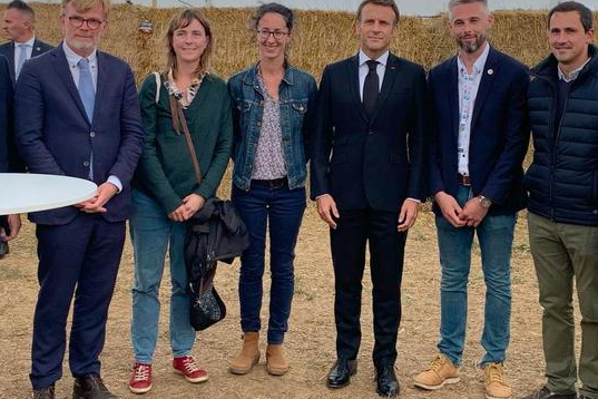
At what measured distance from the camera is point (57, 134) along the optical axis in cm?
381

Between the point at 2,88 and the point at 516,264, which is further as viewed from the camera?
the point at 516,264

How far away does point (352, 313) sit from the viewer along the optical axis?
4.40 m

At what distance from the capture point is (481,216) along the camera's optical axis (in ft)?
13.4

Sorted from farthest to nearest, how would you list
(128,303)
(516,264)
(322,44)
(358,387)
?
(322,44)
(516,264)
(128,303)
(358,387)

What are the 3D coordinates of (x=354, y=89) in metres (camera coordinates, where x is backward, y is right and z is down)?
(-4.16, 0.28, -0.55)

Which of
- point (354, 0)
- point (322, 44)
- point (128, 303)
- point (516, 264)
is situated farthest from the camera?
point (354, 0)

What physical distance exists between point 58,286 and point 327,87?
5.33 ft

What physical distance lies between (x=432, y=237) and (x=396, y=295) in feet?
13.1

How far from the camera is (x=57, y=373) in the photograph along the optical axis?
13.0ft

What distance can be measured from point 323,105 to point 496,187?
95 cm

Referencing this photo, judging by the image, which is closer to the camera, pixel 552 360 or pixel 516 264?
pixel 552 360

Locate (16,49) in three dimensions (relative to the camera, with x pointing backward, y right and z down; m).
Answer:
(-7.13, -2.41, -1.28)

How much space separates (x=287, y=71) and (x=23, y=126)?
1353 mm

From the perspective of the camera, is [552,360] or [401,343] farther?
[401,343]

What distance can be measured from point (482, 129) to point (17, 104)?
7.20 ft

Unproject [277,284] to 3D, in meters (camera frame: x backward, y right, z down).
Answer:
(-4.53, -0.11, 0.46)

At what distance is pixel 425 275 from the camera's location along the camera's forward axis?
6.81 meters

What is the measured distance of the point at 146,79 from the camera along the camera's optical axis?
422 centimetres

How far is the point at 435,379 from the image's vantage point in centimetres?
441

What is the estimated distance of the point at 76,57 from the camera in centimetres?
387

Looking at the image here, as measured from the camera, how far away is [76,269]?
12.8 feet

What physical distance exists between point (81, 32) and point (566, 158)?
7.57 feet
